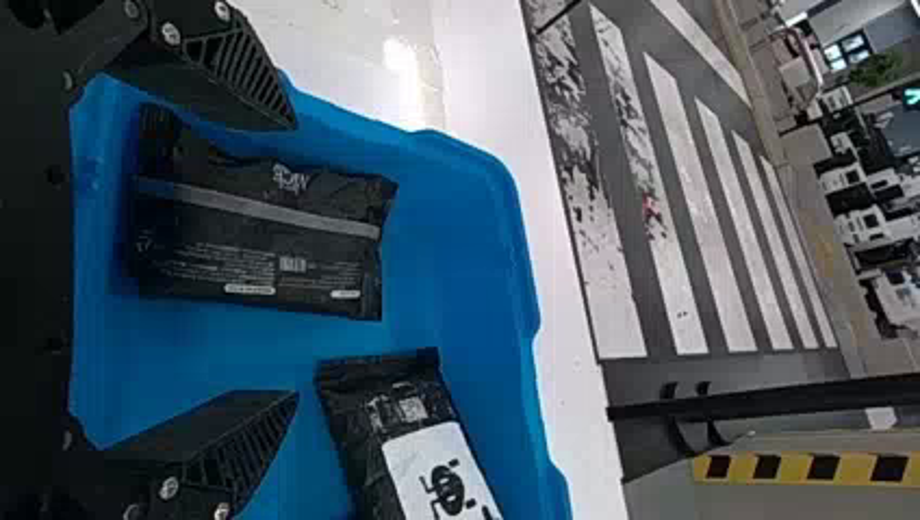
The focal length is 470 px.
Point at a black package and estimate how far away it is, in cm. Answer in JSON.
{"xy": [257, 232], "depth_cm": 23.0}
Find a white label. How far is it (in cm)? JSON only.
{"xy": [441, 488], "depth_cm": 24.1}
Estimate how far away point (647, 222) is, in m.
2.582
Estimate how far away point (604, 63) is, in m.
2.872
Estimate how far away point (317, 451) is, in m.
0.250
